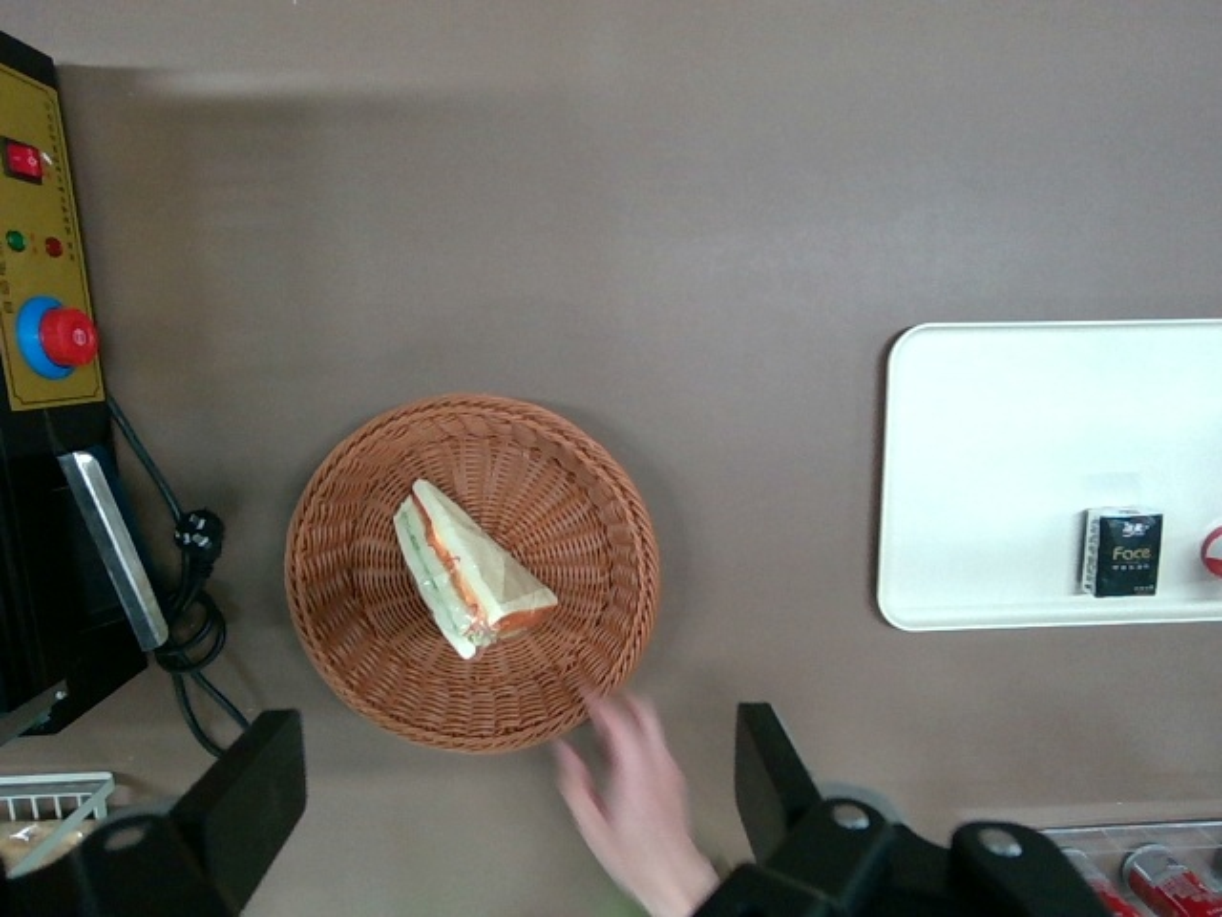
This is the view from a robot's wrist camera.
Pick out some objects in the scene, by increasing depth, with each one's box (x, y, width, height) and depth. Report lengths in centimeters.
1. wrapped sandwich: [393, 480, 165, 179], 52.0 cm
2. black yellow control box: [0, 63, 105, 348], 52.0 cm
3. red round object: [38, 308, 59, 59], 53.8 cm
4. brown wicker basket: [284, 395, 375, 358], 61.3 cm
5. small black box: [1083, 508, 80, 90], 62.9 cm
6. white tray: [878, 319, 344, 311], 63.1 cm
7. white plastic basket: [0, 772, 115, 105], 65.3 cm

